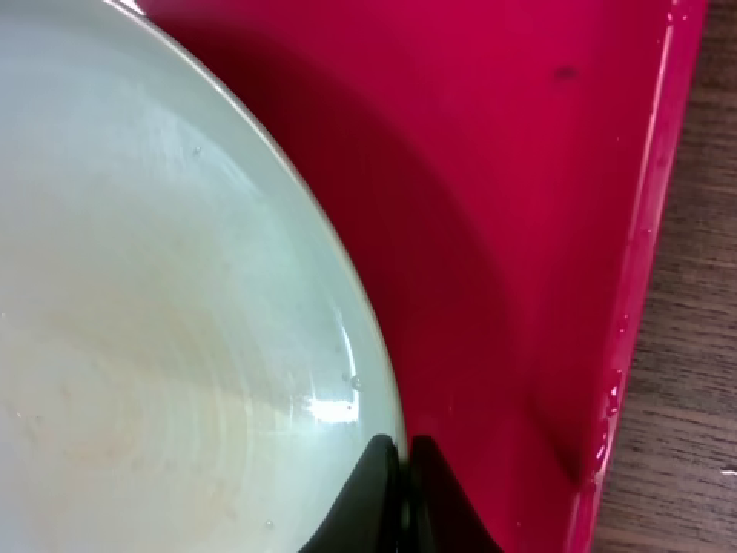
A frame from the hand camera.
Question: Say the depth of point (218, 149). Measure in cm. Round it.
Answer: 10

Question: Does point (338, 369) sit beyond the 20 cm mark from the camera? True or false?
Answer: false

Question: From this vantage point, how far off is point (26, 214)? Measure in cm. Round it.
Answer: 12

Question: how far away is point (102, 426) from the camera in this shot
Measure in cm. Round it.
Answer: 13

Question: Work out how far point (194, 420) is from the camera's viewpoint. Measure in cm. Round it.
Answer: 12

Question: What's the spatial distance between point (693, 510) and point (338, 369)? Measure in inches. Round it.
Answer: 3

